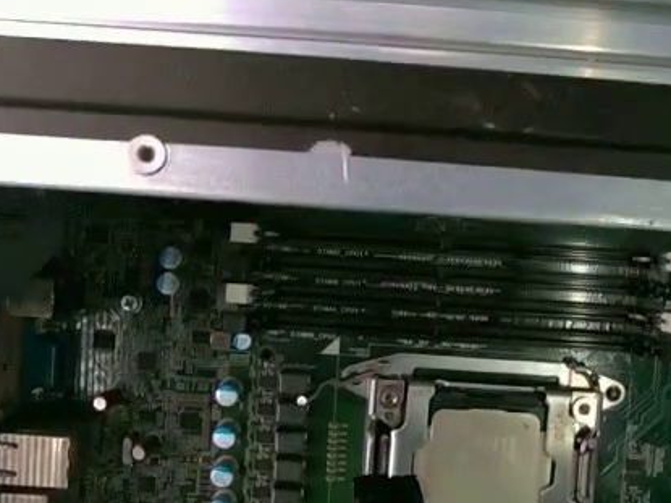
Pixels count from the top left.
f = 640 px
pixel (364,0) z-depth: 0.251 m
the cpu at (485,463) depth from viewpoint: 0.224 m
pixel (211,301) depth (from camera): 0.231 m
estimated 3D distance, pixel (385,254) to the cpu at (485,463): 0.081 m
depth at pixel (102,114): 0.080 m
